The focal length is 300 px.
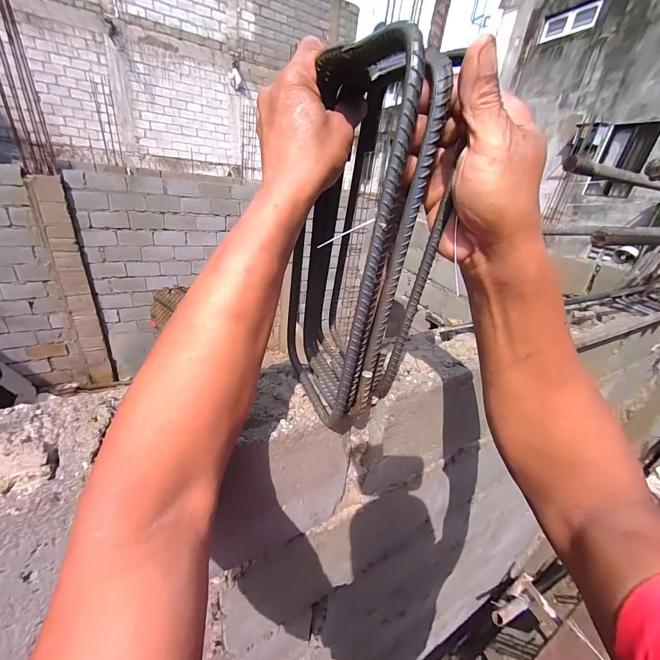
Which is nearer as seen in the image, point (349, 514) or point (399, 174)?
point (399, 174)

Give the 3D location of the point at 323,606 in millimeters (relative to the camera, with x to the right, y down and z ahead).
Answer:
(-13, 529, 575)

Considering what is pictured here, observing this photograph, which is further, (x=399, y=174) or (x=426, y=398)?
(x=426, y=398)

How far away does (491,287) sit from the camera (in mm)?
224

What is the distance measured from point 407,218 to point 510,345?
0.128 metres

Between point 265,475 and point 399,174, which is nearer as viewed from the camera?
point 399,174

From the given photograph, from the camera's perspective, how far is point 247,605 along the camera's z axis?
0.392 meters

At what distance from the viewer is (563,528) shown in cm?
26.0

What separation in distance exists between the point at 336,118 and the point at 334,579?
2.105 feet

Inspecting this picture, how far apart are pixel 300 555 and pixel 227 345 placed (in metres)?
0.373

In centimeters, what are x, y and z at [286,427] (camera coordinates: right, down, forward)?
(-4.3, 9.6, 29.4)

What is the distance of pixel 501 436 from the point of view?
28.1cm

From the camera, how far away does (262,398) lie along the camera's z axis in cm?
33.1

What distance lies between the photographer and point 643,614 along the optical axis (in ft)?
0.613

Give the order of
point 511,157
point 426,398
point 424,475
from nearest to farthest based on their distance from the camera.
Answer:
point 511,157, point 426,398, point 424,475

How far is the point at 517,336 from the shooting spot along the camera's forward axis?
0.231 meters

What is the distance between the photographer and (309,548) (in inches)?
16.66

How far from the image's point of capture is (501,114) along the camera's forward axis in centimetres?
17.7

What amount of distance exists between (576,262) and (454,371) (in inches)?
56.15

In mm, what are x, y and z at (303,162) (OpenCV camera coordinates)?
(-21, -133, 234)

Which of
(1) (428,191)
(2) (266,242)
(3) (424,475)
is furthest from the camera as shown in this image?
(3) (424,475)

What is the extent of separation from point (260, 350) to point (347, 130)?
19.8cm

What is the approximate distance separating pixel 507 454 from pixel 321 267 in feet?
0.892
